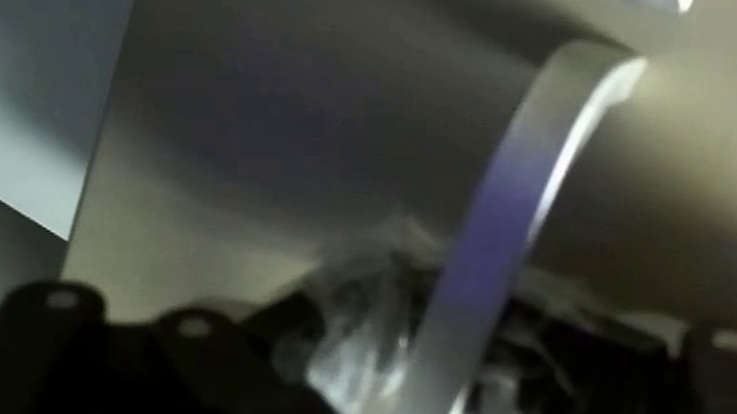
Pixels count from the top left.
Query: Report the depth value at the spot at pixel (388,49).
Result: Maybe 18.3 cm.
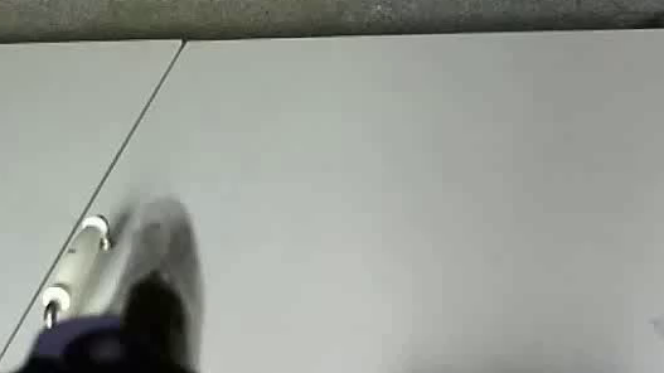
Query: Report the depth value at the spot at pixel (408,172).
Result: Maybe 75.7 cm.
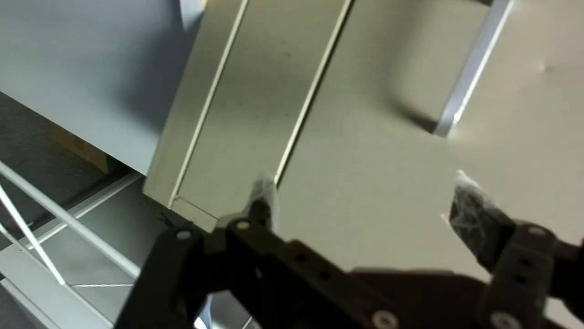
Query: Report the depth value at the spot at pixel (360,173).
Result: Maybe 24.3 cm.
